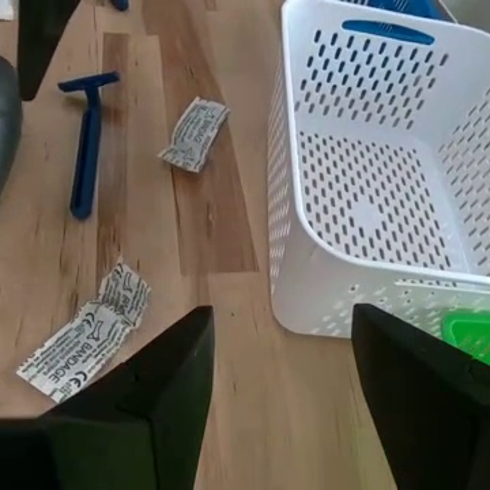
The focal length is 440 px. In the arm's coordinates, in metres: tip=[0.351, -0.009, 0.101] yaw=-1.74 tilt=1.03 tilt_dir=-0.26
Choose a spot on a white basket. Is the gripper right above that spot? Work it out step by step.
White basket: at (444, 177)
Where the gripper would land: (238, 436)
Error right in the picture ≈ 0.145 m
Error up in the picture ≈ 0.180 m
Picture right, in the arm's axes = (cos(yaw), sin(yaw)) = (cos(-1.74), sin(-1.74)) = (-0.168, -0.986)
Picture up, in the arm's axes = (-sin(yaw), cos(yaw)) = (0.986, -0.168)
Move = error right × picture right + error up × picture up = 0.145 × (-0.168, -0.986) + 0.180 × (0.986, -0.168) = (0.153, -0.173) m
Goal = tip + move = (0.351, -0.009) + (0.153, -0.173) = (0.504, -0.182) m
Length of the move = √(0.153² + (-0.173)²) = 0.231 m
Lined up (within 0.02 m)? 0.231 ≥ 0.02, so no
